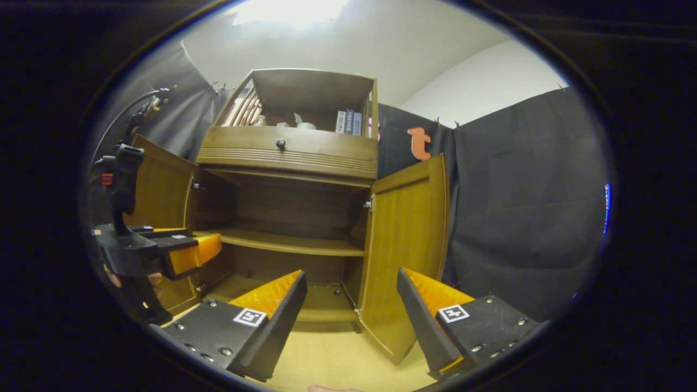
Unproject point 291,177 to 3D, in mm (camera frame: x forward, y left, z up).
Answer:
(449, 158, 70)

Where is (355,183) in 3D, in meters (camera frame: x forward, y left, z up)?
(0.487, -0.018, 0.052)

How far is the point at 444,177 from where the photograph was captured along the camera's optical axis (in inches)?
8.72

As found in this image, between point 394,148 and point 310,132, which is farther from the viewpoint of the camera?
point 394,148

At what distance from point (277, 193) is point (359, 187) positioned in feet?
1.423

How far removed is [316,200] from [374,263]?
18.69 inches

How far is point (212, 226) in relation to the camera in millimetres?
484

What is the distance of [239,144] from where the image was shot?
0.409m

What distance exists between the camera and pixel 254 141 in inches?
16.54

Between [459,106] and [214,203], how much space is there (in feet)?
6.203

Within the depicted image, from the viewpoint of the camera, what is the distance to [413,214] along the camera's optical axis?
0.945ft

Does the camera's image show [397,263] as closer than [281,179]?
Yes

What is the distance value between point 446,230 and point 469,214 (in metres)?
0.915

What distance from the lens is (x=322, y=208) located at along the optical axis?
79.8 centimetres

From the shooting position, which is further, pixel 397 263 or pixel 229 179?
pixel 229 179

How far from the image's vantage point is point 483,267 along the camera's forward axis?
0.695m

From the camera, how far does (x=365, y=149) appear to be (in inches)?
19.72

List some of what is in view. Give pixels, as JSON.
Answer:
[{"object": "lit panel", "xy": [288, 10]}, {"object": "cabinet black cloth", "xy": [517, 201]}]
